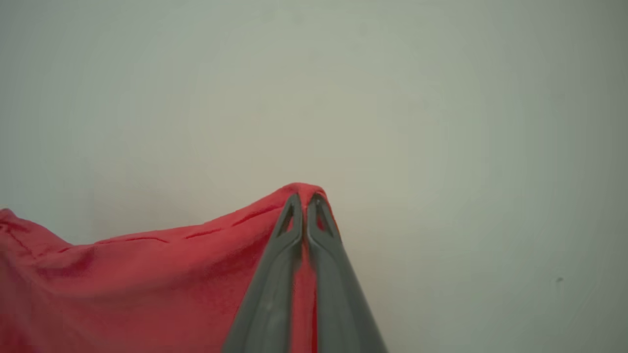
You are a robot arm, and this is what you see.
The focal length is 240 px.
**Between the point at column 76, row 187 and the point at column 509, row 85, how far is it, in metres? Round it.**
roughly 0.59 metres

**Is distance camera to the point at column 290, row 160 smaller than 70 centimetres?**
yes

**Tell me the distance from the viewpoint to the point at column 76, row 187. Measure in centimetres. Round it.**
roughly 37 centimetres

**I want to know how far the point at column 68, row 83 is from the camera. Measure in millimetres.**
roughly 393 millimetres

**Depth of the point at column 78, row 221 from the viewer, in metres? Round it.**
roughly 0.39 metres

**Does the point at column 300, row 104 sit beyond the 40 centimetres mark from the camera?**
no

